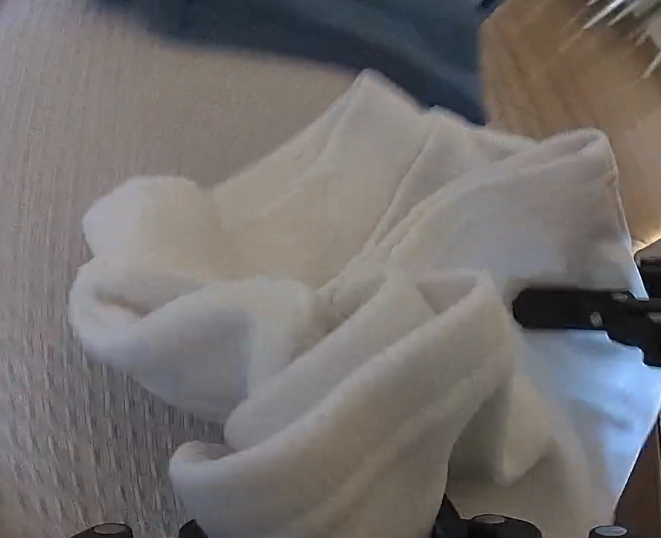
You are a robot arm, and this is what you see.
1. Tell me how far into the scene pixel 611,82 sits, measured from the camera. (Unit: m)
Pixel 611,82 appears at a camera distance of 1.971 metres.
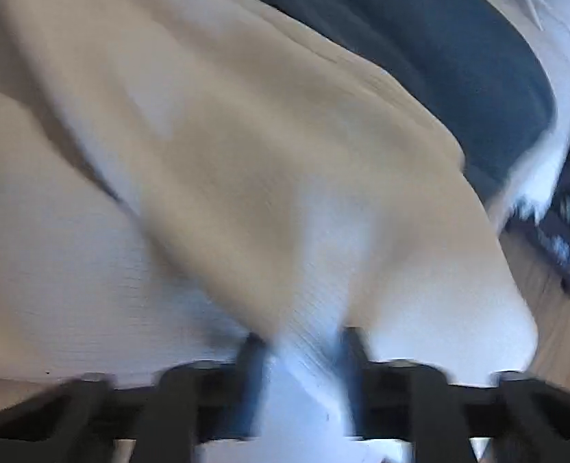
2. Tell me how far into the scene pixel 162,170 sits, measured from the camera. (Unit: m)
Pixel 162,170 appears at a camera distance of 0.137 metres.
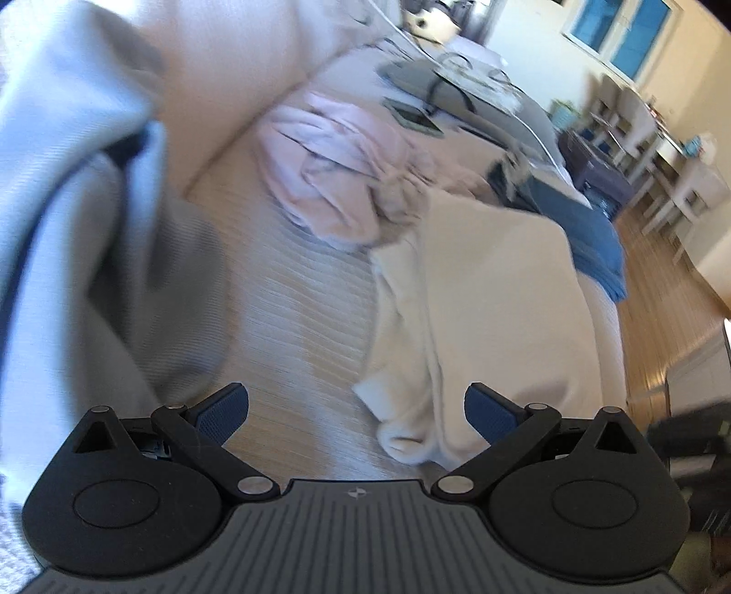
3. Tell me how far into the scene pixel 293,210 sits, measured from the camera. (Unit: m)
Pixel 293,210 appears at a camera distance of 0.314 metres.
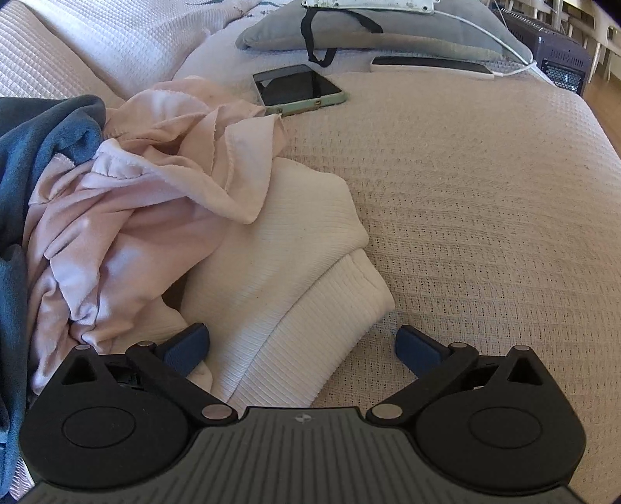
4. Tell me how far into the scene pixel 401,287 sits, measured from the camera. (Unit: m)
Pixel 401,287 appears at a camera distance of 0.142 metres.
